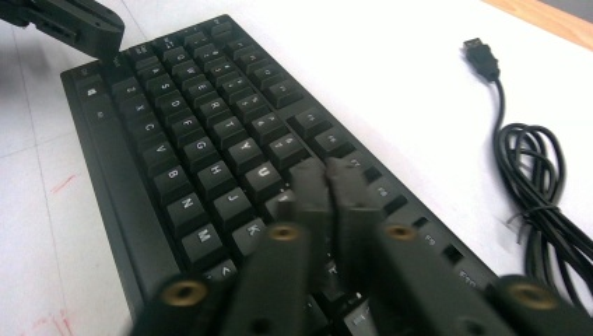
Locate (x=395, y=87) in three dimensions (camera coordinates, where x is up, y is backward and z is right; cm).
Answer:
(5.7, -21.7, 7.1)

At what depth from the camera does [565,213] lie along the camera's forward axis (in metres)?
0.160

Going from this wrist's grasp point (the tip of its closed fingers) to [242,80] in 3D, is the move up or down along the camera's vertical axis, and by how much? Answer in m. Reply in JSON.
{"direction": "up", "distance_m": 0.060}

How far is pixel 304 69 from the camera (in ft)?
0.746

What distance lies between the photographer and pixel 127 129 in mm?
170

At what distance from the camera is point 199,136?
163 millimetres

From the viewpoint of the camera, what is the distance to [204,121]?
0.562 ft

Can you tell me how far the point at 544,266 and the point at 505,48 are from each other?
0.188m

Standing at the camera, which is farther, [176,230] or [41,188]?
[41,188]

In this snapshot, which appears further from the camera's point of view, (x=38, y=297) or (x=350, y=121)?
(x=350, y=121)

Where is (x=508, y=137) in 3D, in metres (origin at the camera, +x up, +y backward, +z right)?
(0.018, -0.181, 0.127)

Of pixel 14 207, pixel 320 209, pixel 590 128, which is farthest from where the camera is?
pixel 590 128

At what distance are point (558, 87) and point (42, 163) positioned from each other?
347 millimetres

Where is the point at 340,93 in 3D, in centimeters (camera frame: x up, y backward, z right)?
(5.2, -21.2, 3.1)

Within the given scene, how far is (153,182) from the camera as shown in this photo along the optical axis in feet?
0.486

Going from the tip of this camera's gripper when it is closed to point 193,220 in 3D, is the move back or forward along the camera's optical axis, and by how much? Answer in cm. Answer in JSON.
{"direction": "forward", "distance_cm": 2.2}

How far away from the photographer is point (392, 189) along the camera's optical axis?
141 millimetres

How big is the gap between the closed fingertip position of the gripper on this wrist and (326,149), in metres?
0.046

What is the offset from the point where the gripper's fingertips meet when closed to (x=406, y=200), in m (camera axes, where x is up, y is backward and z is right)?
(-0.009, -0.027, 0.042)

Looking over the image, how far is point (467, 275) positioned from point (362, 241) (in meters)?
0.047

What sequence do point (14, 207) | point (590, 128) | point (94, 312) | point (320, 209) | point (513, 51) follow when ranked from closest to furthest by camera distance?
point (320, 209)
point (94, 312)
point (14, 207)
point (590, 128)
point (513, 51)

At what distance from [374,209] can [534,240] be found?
12.2 centimetres

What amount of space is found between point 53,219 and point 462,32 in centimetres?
32.0

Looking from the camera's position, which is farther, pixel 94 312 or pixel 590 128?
pixel 590 128

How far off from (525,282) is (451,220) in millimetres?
107

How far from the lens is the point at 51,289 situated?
136 mm

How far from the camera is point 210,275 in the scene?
0.115 metres
